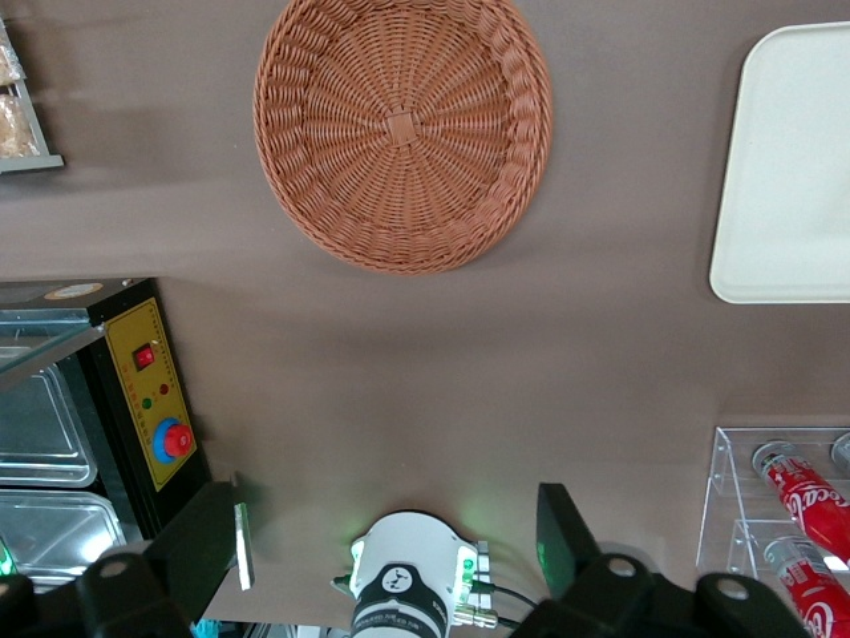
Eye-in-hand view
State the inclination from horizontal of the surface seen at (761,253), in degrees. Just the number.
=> 0
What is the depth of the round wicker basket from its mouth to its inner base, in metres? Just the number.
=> 0.046
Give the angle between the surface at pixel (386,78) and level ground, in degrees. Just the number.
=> 1
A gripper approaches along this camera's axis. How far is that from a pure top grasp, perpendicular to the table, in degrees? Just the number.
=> 23
